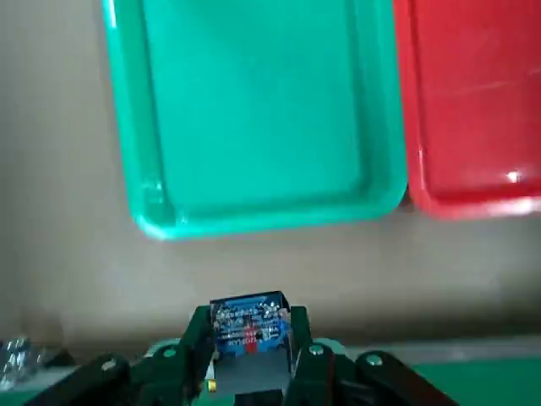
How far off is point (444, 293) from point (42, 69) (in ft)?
1.575

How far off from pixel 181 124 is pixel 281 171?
0.374 ft

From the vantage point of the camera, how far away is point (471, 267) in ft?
1.082

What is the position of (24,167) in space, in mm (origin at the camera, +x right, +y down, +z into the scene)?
(-268, -41, 351)

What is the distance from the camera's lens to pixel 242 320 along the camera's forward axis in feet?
0.456

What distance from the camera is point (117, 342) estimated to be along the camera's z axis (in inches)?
14.03

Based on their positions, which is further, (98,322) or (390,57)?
(98,322)

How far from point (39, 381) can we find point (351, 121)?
1.250ft

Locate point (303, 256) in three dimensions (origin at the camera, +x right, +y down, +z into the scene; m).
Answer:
(0.032, 0.054, 0.339)

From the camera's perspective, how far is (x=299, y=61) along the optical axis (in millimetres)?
325

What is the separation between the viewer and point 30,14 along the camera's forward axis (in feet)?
1.118

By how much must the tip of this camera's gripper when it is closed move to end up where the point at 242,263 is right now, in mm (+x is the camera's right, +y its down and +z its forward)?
(-22, 7, 188)

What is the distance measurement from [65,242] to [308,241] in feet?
0.861

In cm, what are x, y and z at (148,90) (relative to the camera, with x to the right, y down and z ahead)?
(-12.6, -11.6, 33.3)

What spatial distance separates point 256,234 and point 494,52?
29.3 cm

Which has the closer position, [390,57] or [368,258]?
[390,57]

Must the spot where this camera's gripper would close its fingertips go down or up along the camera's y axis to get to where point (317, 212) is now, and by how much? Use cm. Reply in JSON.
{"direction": "up", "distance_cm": 4.7}

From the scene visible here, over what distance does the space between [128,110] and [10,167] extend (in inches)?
6.29

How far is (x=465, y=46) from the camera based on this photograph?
31.5cm

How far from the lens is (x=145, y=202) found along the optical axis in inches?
12.61

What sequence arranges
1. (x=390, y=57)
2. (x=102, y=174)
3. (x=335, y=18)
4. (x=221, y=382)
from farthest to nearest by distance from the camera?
(x=102, y=174), (x=335, y=18), (x=390, y=57), (x=221, y=382)

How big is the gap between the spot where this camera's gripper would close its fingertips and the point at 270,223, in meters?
0.156

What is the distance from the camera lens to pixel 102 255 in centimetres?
35.2

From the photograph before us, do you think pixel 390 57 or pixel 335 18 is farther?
pixel 335 18

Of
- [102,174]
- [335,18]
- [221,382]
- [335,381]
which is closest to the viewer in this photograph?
[335,381]

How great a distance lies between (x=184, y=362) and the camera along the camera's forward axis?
0.354ft

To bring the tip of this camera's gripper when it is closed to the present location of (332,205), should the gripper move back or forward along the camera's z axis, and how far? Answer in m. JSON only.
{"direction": "forward", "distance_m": 0.162}
